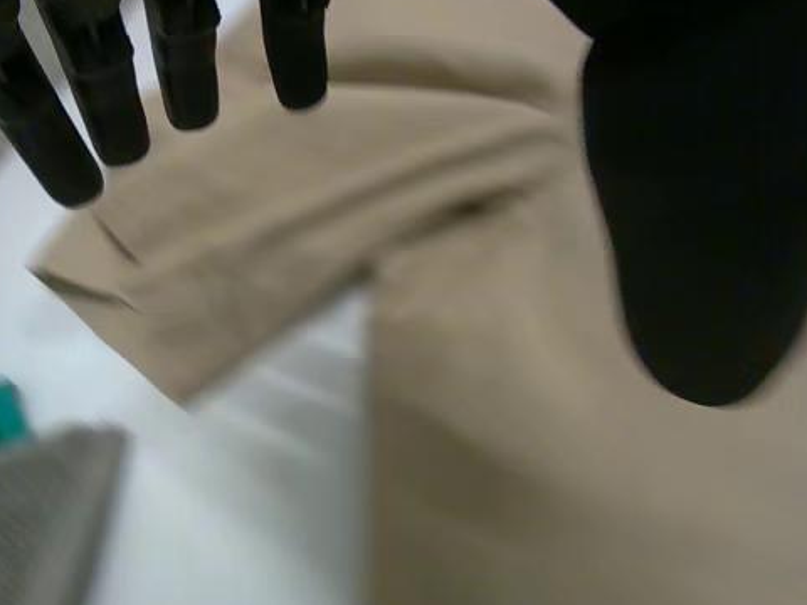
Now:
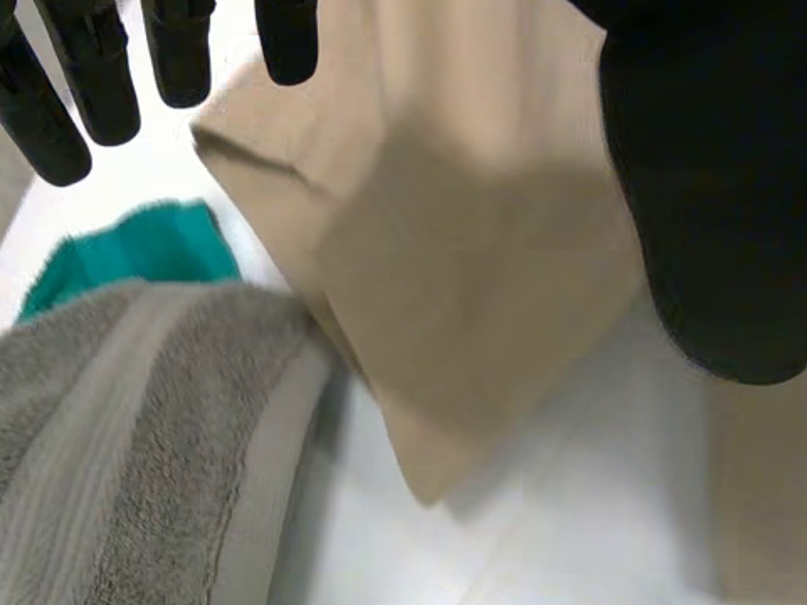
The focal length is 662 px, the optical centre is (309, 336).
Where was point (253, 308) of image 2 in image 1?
[37, 478]
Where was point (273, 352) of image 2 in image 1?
[50, 517]
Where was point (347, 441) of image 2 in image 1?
[112, 602]
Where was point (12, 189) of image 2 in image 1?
out of view
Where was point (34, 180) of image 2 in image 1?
out of view
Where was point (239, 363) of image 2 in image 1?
[16, 528]
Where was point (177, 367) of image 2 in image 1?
out of view
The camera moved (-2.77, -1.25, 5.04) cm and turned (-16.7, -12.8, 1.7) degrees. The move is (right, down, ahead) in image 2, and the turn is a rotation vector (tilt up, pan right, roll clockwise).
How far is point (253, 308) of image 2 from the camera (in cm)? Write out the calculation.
In image 1: (37, 478)
Lens distortion: small
Without the rotation = (37, 478) rotated by (16.7, 12.8, -1.7) degrees = (203, 285)
Parallax in x = 203 - 253 = -50 px
Pixels from centre = 203 - 309 = -106 px
Depth = (focal length × move right - pixels from centre × move ahead) / parallax = (662 × (-2.77) - (-106) × 5.04) / (-50) = (-1833.74 - (-534.24)) / (-50) = -1299.5 / (-50) = 26.0 cm
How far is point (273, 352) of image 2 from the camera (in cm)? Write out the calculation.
In image 1: (50, 517)
Lens distortion: small
Without the rotation = (50, 517) rotated by (16.7, 12.8, -1.7) degrees = (218, 319)
Parallax in x = 218 - 273 = -55 px
Pixels from centre = 218 - 309 = -91 px
Depth = (focal length × move right - pixels from centre × move ahead) / parallax = (662 × (-2.77) - (-91) × 5.04) / (-55) = (-1833.74 - (-458.64)) / (-55) = -1375.1 / (-55) = 25.0 cm
